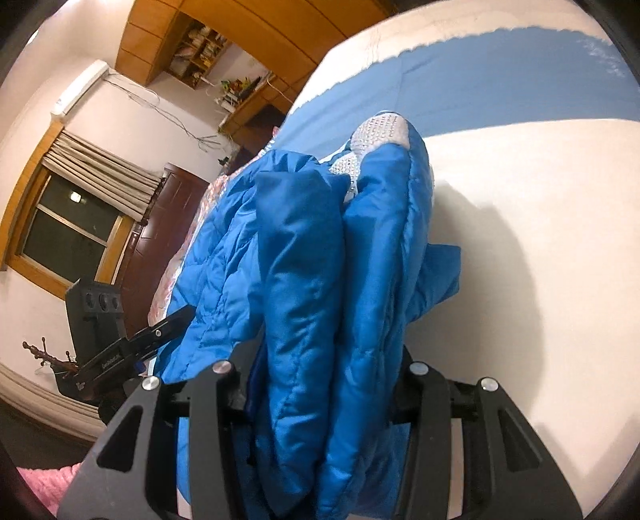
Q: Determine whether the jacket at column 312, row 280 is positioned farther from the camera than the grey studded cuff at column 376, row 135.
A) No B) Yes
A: A
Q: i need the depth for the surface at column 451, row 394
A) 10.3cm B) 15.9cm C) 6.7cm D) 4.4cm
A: C
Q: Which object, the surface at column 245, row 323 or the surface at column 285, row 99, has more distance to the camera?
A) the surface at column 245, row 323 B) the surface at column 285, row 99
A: B
